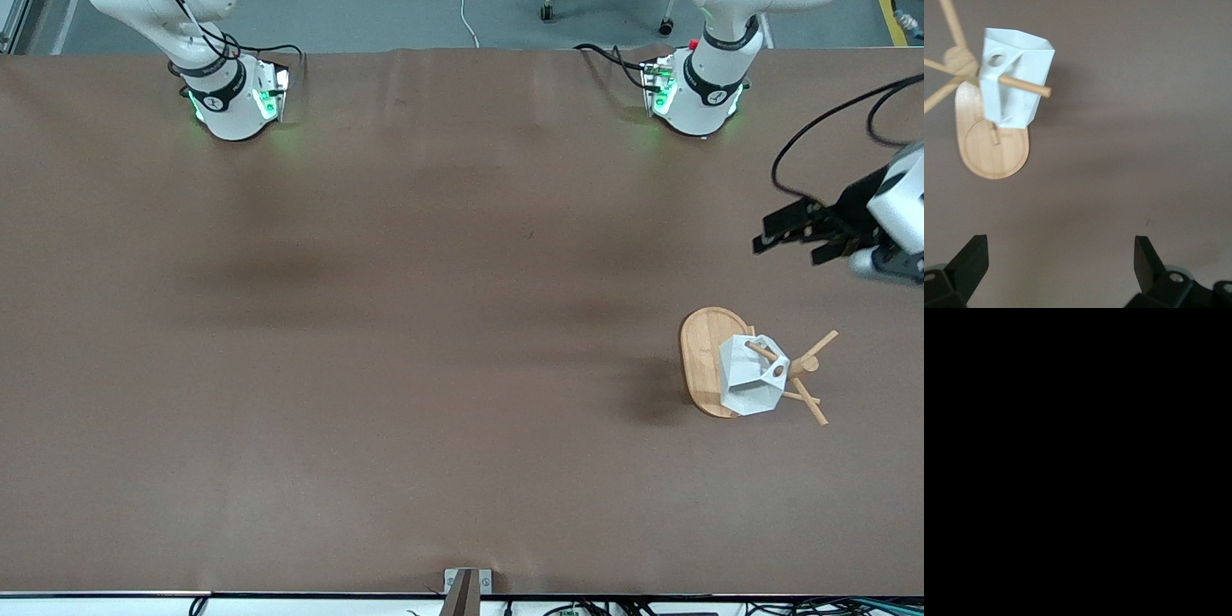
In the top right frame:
Which vertical way does the arm shift, in its camera's picture, to aim straight at the rack at column 992, row 144?
Answer: up
Horizontally speaking, is the cup at column 1033, row 65 right of the tool tip?
Answer: nope
Could you tell me how far to the left or right the rack at column 992, row 144 is from the fingers? Report lengths in inches. No need to be exact. Number only. Use signs: + is left.
Answer: 6
How far does the TCP still need to travel forward to reach the level of the cup at column 1033, row 65? Report lengths in inches. No need to be exact. Number only.
Answer: 5
How far does the arm still need to advance before the fingertips are even with the rack at column 992, row 144? Report lengths in inches. No need to be exact. Number only.
Answer: 14
